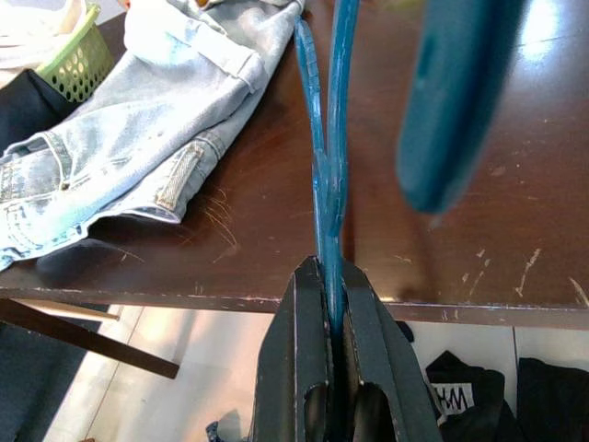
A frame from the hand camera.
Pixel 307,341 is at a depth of 7 cm.
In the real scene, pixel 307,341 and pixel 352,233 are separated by 13 cm, point to point.
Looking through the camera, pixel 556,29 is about 21 cm away.
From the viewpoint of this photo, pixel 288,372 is 7 cm away.
